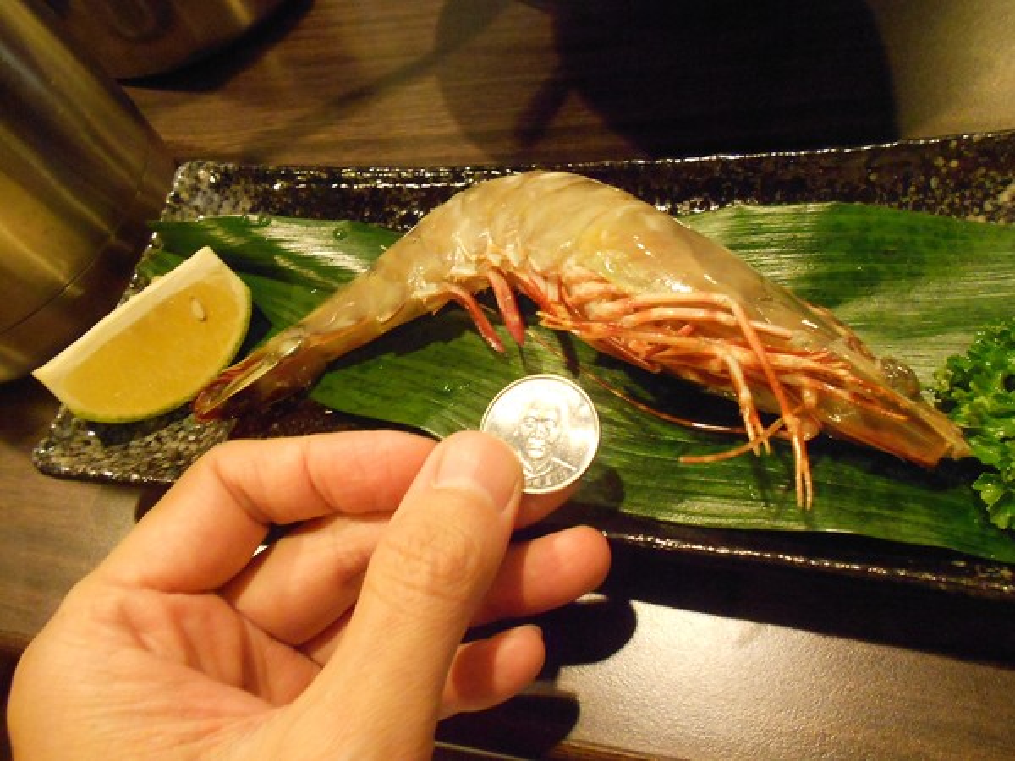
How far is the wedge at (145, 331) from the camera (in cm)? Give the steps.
Edges: (74, 416), (245, 284)
Real span ≈ 6.4 cm
Apparent span = √((245 − 74)² + (416 − 284)²) = 216 px
Focal length ≈ 760 px
Distance = focal length × real span / apparent span = 760 × 6.4 / 216 = 22.5 cm
